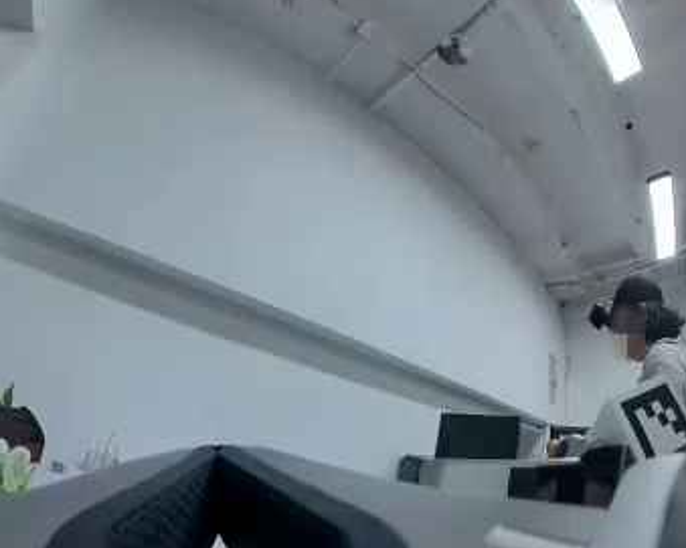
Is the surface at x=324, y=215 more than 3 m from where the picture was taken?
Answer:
no
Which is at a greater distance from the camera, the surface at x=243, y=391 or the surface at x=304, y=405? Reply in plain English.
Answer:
The farther one is the surface at x=304, y=405.
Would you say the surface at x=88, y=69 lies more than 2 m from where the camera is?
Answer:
no
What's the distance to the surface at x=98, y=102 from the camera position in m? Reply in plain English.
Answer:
The surface at x=98, y=102 sits about 0.9 m away.
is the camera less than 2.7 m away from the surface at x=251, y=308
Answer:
yes
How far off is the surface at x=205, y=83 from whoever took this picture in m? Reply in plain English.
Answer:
Roughly 1.3 m from the viewpoint.
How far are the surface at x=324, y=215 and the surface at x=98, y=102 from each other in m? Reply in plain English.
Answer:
Roughly 1.1 m in a straight line.
